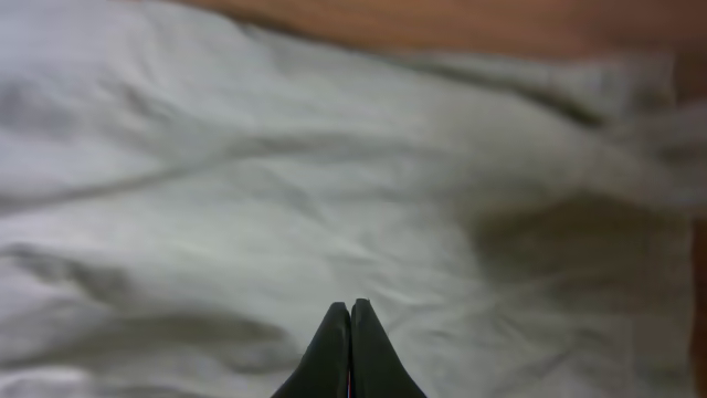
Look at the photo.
checking depth order, pixel (55, 320) or pixel (507, 233) nearer the camera?
=> Pixel (507, 233).
Give the 3D distance separating pixel (534, 156) and pixel (507, 233).
=> Approximately 39 millimetres.
Which of pixel (169, 353) and pixel (534, 156) is at the front, depth-wise?
=> Pixel (534, 156).
